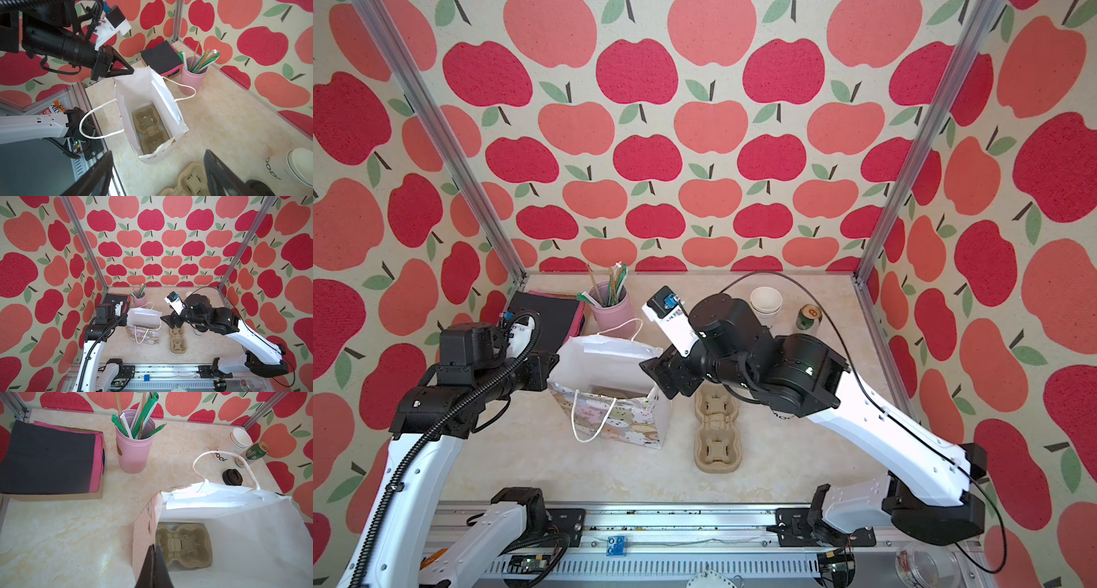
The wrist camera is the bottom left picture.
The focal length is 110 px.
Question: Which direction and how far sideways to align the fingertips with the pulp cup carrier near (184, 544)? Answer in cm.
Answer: Just about 9.2 cm to the right.

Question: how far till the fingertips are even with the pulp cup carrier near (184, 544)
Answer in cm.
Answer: Still 15.4 cm.

